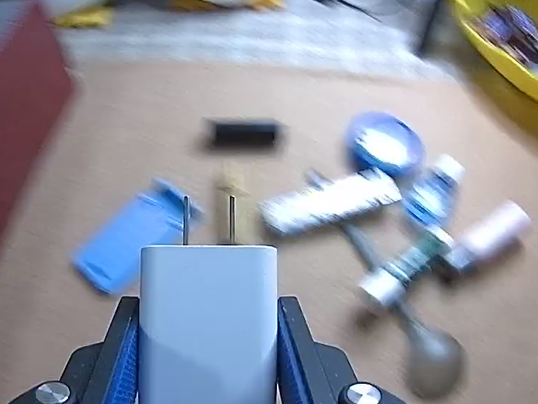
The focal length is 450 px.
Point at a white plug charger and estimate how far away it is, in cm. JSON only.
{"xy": [207, 337], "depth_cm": 9.4}
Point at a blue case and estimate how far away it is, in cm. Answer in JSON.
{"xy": [126, 239], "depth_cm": 27.8}
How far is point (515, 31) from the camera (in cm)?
31.4
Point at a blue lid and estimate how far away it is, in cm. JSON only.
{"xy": [384, 141], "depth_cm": 29.0}
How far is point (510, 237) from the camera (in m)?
0.24
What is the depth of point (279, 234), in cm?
26.8
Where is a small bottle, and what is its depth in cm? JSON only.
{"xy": [433, 192], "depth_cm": 26.5}
